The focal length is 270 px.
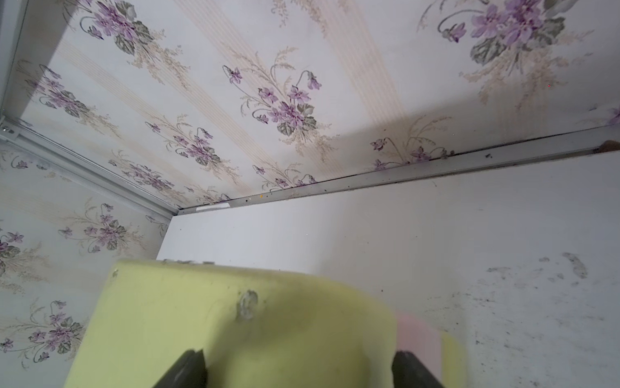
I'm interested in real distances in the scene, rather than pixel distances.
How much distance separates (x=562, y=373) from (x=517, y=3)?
258mm

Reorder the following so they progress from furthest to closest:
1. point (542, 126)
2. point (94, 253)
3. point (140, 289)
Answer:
point (94, 253) > point (542, 126) > point (140, 289)

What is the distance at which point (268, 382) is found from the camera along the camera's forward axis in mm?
79

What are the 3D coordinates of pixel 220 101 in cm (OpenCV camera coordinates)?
(-12.2, -11.5, 36.9)

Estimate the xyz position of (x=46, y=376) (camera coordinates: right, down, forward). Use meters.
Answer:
(-0.540, 0.347, 0.511)

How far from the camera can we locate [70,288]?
22.01 inches

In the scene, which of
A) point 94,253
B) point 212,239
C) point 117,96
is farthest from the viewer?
point 94,253

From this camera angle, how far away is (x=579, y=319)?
0.699 feet

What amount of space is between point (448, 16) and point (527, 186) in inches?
6.31

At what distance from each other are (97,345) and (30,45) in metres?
0.400

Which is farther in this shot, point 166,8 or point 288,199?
point 288,199

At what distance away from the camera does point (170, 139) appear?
466mm

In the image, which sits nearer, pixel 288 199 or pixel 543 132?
pixel 543 132

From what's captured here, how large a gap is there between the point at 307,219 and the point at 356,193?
81 millimetres

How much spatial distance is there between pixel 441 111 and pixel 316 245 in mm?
211

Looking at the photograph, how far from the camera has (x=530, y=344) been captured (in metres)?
0.221

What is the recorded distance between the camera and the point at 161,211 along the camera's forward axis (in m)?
0.719

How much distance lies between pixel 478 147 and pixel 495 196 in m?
0.083

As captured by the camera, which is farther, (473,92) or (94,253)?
(94,253)

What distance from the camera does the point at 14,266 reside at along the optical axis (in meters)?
0.497

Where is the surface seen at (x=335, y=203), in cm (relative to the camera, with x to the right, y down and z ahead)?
(3.5, 1.4, 39.3)

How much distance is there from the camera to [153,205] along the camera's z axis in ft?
2.315

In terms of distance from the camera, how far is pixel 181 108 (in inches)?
15.50
